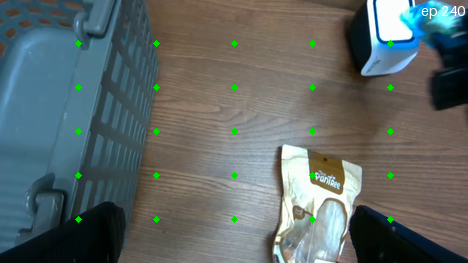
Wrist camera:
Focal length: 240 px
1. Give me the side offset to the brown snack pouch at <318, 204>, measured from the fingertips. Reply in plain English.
Around 127 mm to the right.
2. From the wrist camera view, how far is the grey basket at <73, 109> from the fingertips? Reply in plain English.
My estimate: 126 mm.
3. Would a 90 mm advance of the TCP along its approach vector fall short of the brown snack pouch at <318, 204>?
yep
